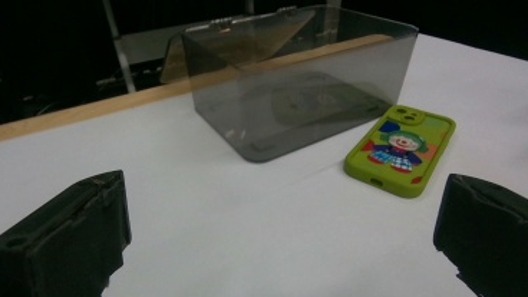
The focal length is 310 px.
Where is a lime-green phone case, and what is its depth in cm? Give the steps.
Pixel: (392, 158)
Edge pixels: (368, 131), (435, 165)
Span in pixels = √((435 − 368)² + (165 − 131)²) = 75 px
Actual span ≈ 7.5 cm
Depth = focal length × actual span ÷ span in pixels = 310 × 7.5 ÷ 75 = 31.0 cm
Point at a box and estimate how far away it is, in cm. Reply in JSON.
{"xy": [297, 69], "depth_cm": 28.0}
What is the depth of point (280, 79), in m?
0.277
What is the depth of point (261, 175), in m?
0.310
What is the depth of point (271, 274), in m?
0.223
